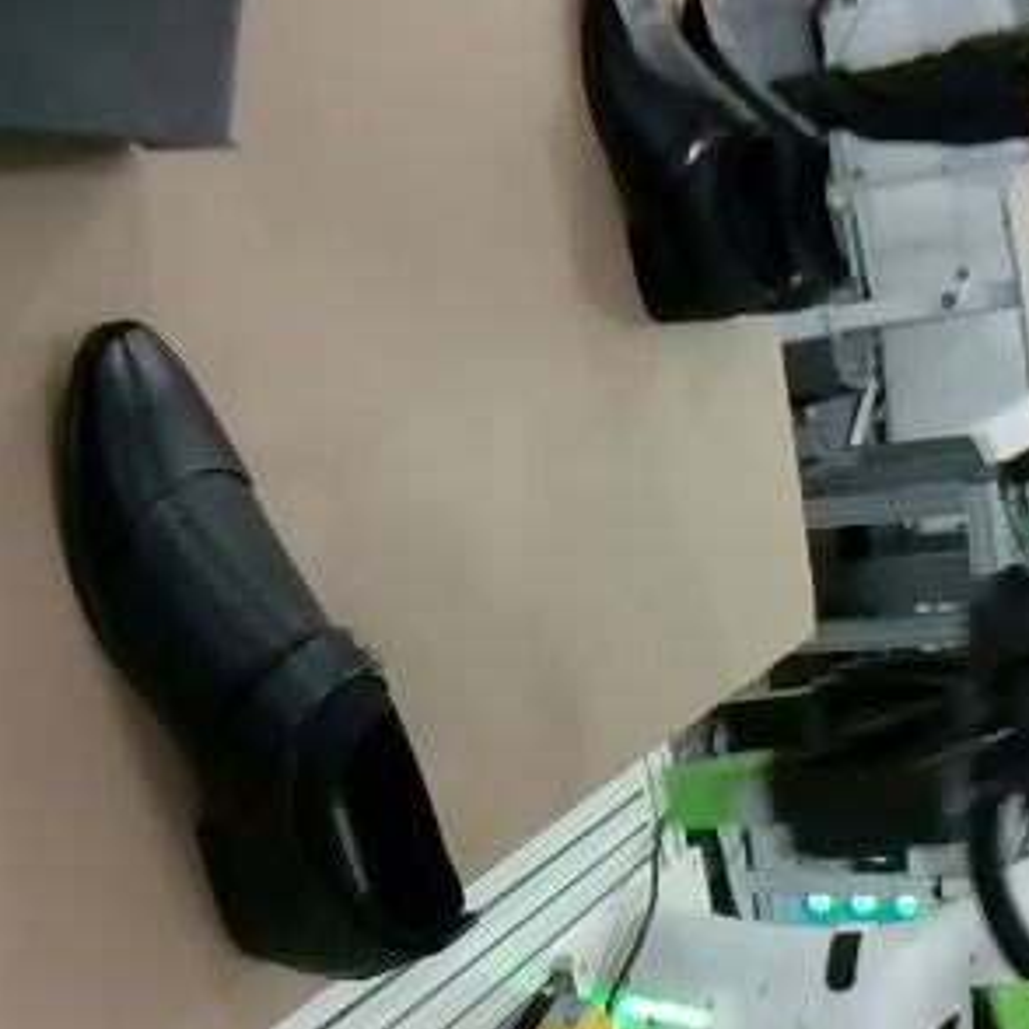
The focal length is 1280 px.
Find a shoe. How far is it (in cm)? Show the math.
Pixel: (320, 841)
Endpoints: (144, 695), (323, 615)
Apparent size = √((323 - 144)² + (695 - 615)²) = 196 px
Real size ≈ 7.5 cm
Depth = focal length × real size / apparent size = 1280 × 7.5 / 196 = 49.0 cm
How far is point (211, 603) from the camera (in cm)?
44.4
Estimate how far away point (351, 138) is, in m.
0.59
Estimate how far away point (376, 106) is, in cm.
60.7
